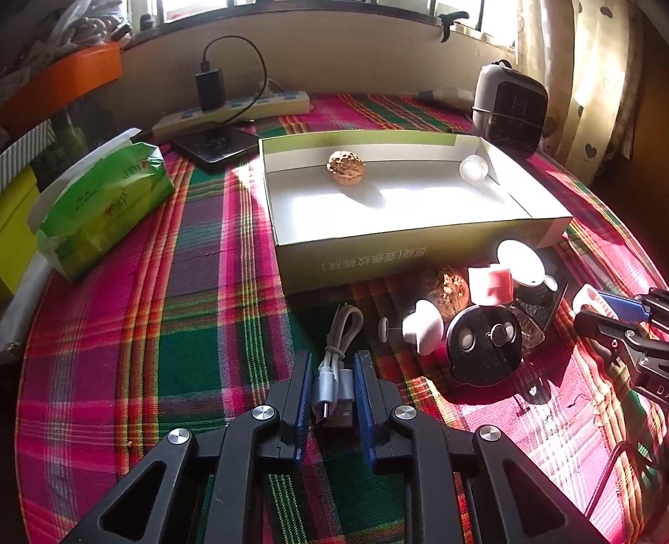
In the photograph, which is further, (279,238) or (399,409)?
(279,238)

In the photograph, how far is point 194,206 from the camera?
0.692ft

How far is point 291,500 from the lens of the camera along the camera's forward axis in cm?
8.4

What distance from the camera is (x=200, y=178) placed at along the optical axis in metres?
0.24

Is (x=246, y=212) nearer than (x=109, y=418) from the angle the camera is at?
No

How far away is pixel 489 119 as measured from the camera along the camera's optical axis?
0.940 ft

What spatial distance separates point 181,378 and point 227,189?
0.553 feet

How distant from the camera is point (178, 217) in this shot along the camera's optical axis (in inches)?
7.95

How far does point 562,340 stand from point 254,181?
10.84 inches

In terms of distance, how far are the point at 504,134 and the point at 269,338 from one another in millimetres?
381

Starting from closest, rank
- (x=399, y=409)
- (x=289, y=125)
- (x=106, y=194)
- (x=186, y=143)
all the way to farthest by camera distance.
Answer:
1. (x=399, y=409)
2. (x=106, y=194)
3. (x=186, y=143)
4. (x=289, y=125)

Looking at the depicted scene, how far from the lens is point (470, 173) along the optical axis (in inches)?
9.45

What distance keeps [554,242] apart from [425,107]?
41.7cm

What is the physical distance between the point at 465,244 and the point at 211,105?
1.372 ft

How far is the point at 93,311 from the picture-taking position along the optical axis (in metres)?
0.14

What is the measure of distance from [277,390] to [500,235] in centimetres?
16.0

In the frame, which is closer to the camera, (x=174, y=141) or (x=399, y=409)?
(x=399, y=409)

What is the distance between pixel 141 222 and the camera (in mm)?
199

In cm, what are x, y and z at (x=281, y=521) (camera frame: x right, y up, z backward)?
(-2.2, -10.1, -7.7)

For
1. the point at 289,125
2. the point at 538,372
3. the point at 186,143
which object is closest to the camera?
the point at 538,372

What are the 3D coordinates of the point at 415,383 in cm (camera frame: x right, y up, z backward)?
(3.9, -5.3, -12.1)

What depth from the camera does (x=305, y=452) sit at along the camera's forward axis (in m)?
0.10

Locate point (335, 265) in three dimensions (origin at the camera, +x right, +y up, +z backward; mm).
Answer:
(1, 3, -141)
